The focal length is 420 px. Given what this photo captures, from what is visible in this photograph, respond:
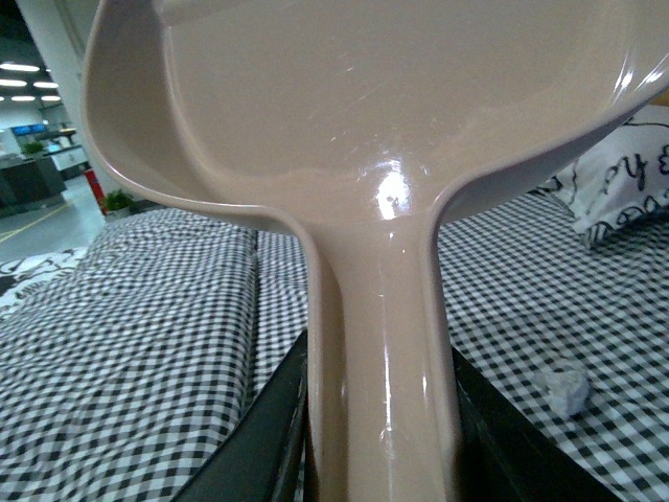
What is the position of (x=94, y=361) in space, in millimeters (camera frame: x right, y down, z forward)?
(-337, 148, 584)

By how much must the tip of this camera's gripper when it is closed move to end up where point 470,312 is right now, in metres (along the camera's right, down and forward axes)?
(0.207, 0.066, 0.552)

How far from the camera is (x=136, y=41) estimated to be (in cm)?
20.0

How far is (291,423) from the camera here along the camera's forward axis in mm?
71

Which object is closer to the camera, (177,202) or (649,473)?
(177,202)

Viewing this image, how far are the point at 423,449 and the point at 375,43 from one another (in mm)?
157

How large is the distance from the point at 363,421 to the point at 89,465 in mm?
454

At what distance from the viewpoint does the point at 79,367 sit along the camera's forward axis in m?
0.574

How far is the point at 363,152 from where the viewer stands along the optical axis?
165 millimetres

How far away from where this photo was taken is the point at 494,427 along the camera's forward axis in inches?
2.77

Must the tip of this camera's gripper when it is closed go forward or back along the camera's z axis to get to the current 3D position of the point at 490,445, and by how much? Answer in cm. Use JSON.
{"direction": "back", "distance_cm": 3.1}

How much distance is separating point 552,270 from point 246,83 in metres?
0.669

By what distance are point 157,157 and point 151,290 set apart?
70.5 cm

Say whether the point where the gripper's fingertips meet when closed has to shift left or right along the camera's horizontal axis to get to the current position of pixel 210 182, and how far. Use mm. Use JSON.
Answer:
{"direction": "left", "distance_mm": 63}

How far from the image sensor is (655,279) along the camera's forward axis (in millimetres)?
609

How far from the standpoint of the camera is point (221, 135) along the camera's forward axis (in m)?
0.191

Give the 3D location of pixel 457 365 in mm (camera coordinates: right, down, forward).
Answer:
(26, 23, 88)

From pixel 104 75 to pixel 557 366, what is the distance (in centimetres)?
53.6

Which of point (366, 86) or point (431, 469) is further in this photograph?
point (366, 86)

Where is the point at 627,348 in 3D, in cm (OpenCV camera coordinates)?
(35.5, 11.1, 49.9)

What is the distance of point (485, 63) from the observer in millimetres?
159

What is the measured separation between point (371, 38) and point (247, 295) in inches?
25.91

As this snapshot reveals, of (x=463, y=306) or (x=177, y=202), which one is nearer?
(x=177, y=202)

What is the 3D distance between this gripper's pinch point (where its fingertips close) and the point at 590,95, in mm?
121

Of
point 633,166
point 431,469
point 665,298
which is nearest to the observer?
point 431,469

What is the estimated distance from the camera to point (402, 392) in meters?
0.082

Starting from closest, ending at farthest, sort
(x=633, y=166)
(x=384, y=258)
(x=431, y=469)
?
(x=431, y=469) → (x=384, y=258) → (x=633, y=166)
